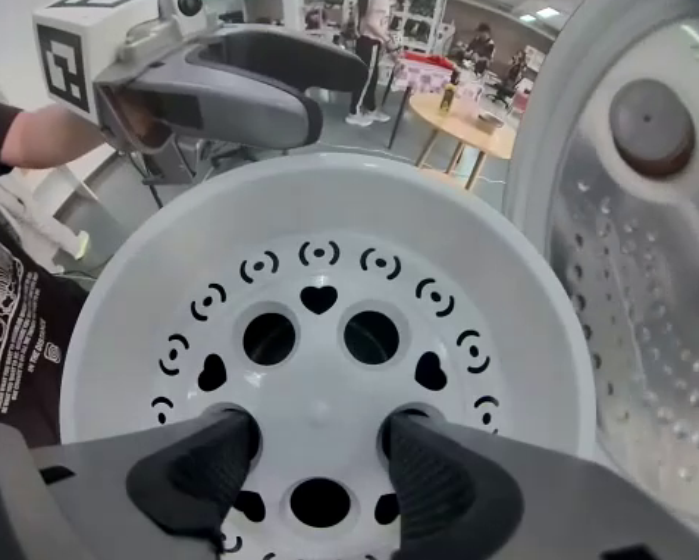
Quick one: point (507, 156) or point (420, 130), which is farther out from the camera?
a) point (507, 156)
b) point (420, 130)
b
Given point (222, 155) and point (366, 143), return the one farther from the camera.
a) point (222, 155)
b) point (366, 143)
b
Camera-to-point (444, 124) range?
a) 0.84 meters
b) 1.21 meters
a
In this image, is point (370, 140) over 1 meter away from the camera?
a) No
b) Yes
b
